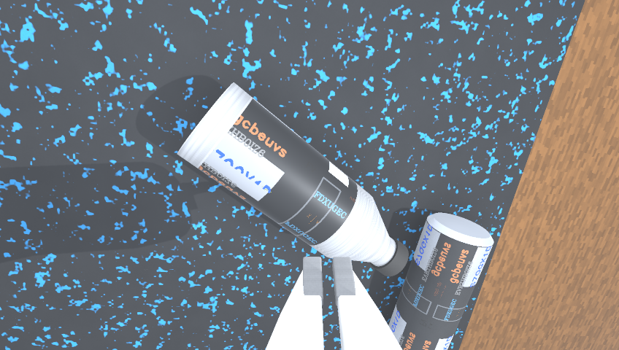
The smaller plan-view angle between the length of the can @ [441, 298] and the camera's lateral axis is 77 deg.
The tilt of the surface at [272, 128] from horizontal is 55 deg.
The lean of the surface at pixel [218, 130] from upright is 81 deg.
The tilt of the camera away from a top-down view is 20 deg.
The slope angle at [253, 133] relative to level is 32 deg.
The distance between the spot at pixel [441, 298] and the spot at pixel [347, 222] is 11.5 cm.
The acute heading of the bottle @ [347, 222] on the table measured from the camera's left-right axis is 41 deg.
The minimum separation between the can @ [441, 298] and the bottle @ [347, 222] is 1.7 cm.
